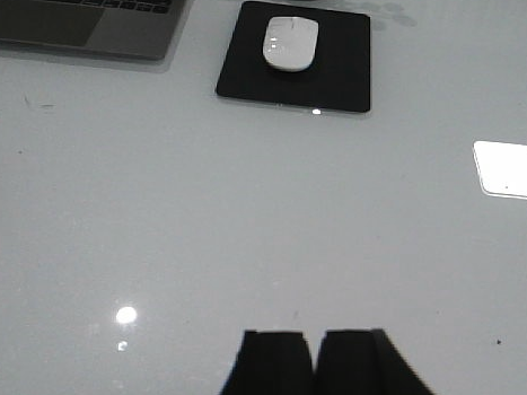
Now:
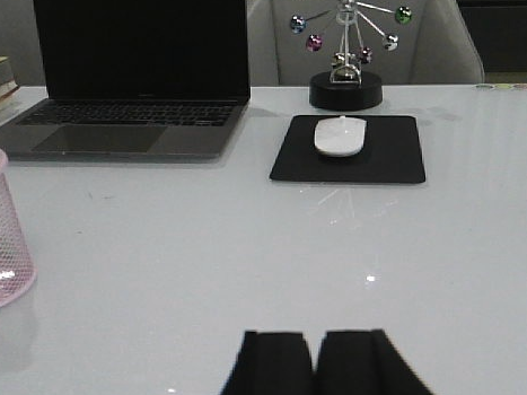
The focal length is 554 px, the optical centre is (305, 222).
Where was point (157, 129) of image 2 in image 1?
[93, 12]
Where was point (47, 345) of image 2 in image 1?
[4, 290]
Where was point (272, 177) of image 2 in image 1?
[218, 92]
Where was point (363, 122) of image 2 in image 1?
[316, 25]
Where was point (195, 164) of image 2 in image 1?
[138, 65]
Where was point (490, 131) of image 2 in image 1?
[442, 44]
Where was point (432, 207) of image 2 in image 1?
[373, 143]
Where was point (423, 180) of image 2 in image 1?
[369, 107]
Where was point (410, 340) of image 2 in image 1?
[337, 297]
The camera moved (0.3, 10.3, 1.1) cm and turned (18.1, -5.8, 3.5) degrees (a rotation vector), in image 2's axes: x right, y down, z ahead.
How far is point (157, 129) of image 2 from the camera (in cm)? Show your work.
Match in image 1: (93, 12)
Lens distortion: small
Without the rotation = (93, 12) rotated by (-18.1, 5.8, -3.5) degrees = (160, 210)
Disparity in y = 210 - 129 = 81 px
Pixels from centre = 210 - 222 = -12 px
Depth = (focal length · move down - pixels from centre · move ahead) / disparity = (554 · 10.3 - (-12) · 1.1) / 81 = (5706.2 - (-13.2)) / 81 = 5719.4 / 81 = 70.6 cm
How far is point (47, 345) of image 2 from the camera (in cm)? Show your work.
Match in image 1: (4, 290)
Lens distortion: small
Without the rotation = (4, 290) rotated by (-18.1, 5.8, -3.5) degrees = (59, 491)
Disparity in y = 491 - 345 = 146 px
Pixels from centre = 491 - 222 = 269 px
Depth = (focal length · move down - pixels from centre · move ahead) / disparity = (554 · 10.3 - 269 · 1.1) / 146 = (5706.2 - 295.9) / 146 = 5410.3 / 146 = 37.1 cm
